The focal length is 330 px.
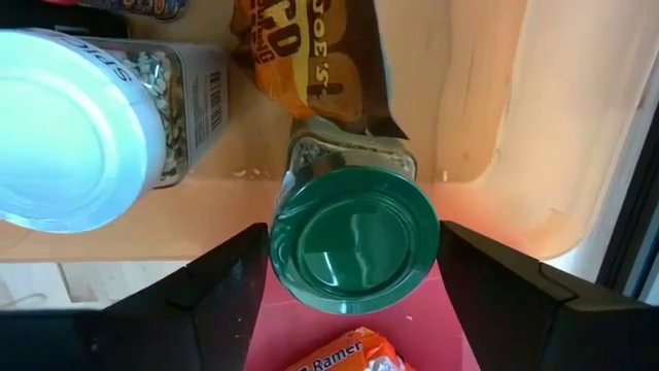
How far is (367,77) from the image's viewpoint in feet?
0.24

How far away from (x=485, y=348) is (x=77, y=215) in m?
0.10

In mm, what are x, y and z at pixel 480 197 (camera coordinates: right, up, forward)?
(94, -9, 207)

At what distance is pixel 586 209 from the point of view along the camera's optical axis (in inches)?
8.52

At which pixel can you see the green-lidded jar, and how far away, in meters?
[355,239], 0.087 meters

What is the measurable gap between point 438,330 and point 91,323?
25.4 centimetres

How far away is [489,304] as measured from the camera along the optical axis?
7.8cm

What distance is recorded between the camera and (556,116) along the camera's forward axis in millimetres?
190

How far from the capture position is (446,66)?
0.18 metres

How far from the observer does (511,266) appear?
0.239 ft

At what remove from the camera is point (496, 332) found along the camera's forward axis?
7.5cm

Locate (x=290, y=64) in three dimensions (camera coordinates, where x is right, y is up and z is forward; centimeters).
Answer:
(-1.1, 3.4, 9.7)

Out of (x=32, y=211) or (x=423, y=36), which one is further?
(x=423, y=36)

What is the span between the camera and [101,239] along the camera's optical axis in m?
0.20

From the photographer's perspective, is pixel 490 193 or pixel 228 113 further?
pixel 490 193

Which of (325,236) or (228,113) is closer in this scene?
(325,236)

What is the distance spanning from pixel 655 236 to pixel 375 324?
0.19 metres

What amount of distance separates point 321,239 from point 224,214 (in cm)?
12.9
